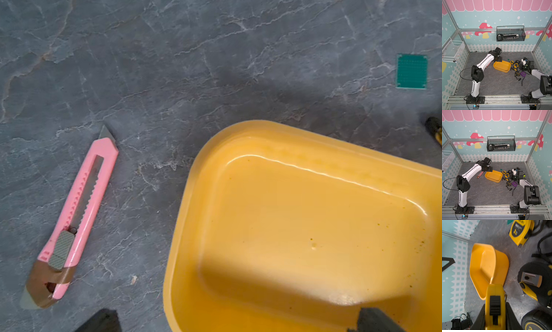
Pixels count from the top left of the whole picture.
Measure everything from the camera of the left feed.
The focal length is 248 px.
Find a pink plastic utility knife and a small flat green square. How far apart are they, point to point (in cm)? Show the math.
Pink plastic utility knife: pixel (75, 215), depth ≈ 22.2 cm
Small flat green square: pixel (412, 70), depth ≈ 23.7 cm
Difference in the image plane ≈ 33.6 cm
Depth difference = 23.7 - 22.2 = 1.5 cm
Distance = √(difference in the image plane² + depth difference²) = √(33.6² + 1.5²) = 33.6 cm
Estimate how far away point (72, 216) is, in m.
0.221
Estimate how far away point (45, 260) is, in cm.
21.8
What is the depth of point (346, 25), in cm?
23.3
